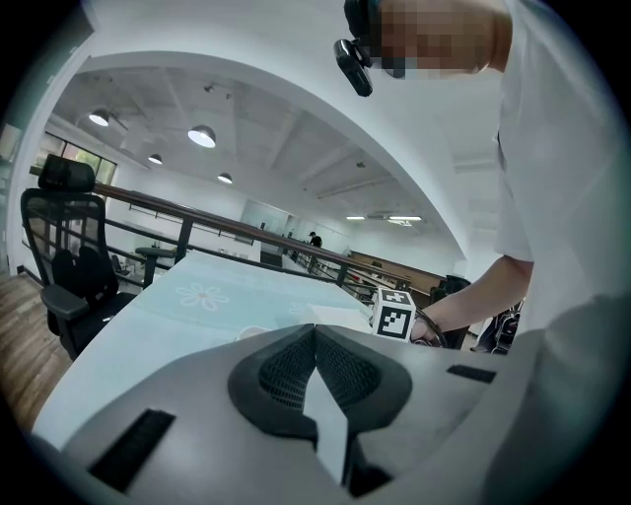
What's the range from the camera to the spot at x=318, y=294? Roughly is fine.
0.81 m
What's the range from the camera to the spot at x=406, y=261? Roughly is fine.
5.09 m
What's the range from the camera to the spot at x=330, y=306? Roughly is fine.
0.70 m
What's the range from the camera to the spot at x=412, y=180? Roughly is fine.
1.55 m
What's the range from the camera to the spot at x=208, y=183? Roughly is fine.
4.84 m
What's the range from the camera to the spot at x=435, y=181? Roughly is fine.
1.83 m
